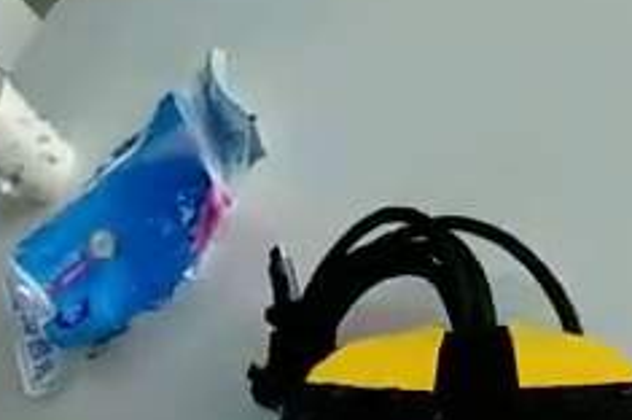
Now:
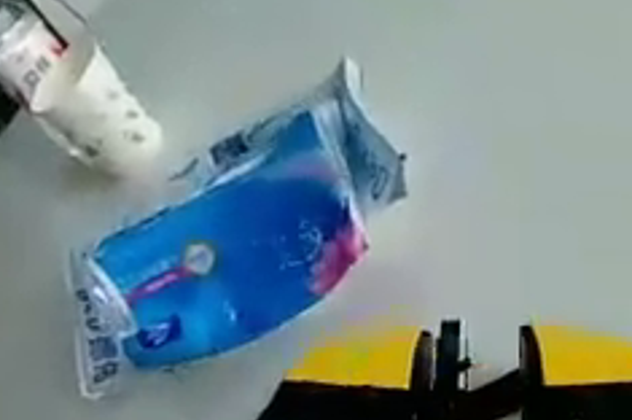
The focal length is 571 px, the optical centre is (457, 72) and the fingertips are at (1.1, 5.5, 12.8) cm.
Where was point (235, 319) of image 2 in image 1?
[135, 290]
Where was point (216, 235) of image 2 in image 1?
[113, 220]
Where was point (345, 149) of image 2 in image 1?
[208, 122]
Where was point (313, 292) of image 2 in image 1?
[192, 252]
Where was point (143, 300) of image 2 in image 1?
[62, 291]
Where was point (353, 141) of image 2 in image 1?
[217, 117]
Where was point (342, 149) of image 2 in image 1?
[203, 122]
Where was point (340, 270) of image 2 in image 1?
[209, 227]
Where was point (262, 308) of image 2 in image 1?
[155, 275]
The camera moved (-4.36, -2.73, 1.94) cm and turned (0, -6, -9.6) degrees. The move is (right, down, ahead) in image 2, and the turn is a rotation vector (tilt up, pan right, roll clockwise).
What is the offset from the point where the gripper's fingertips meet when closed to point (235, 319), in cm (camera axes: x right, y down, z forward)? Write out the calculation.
Match in image 1: (135, 290)
Lens distortion: significant, but it mostly cancels in the depth
Corrected for the turn = (135, 290) rotated by (0, 6, 9.6) degrees = (180, 229)
Disparity in y = 229 − 319 = -90 px
Pixels from centre = 229 − 72 = 157 px
Depth = (focal length × move down − pixels from centre × move ahead) ÷ disparity = (571 × (-2.73) − 157 × 1.94) ÷ (-90) = (-1558.83 − 304.58) ÷ (-90) = -1863.41 ÷ (-90) = 20.7 cm
Right of the camera ≈ -9.2 cm
Down from the camera ≈ 10.2 cm
From the fingertips = (right, down, depth) − fingertips = (-9.2, 10.2, 20.7) − (1.1, 5.5, 12.8) = (-10.3, 4.7, 7.9) cm
Is that point where the fingertips would close? no
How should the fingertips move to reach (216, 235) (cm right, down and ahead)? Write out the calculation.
Match in image 1: (113, 220)
Lens distortion: significant, but it mostly cancels in the depth
Corrected for the turn = (113, 220) rotated by (0, 6, 9.6) degrees = (171, 160)
Disparity in y = 160 − 235 = -75 px
Pixels from centre = 160 − 72 = 88 px
Depth = (focal length × move down − pixels from centre × move ahead) ÷ disparity = (571 × (-2.73) − 88 × 1.94) ÷ (-75) = (-1558.83 − 170.72) ÷ (-75) = -1729.55 ÷ (-75) = 23.1 cm
Right of the camera ≈ -10.8 cm
Down from the camera ≈ 7.3 cm
From the fingertips = (right, down, depth) − fingertips = (-10.8, 7.3, 23.1) − (1.1, 5.5, 12.8) = (-11.9, 1.8, 10.3) cm
Is that point where the fingertips would close? no
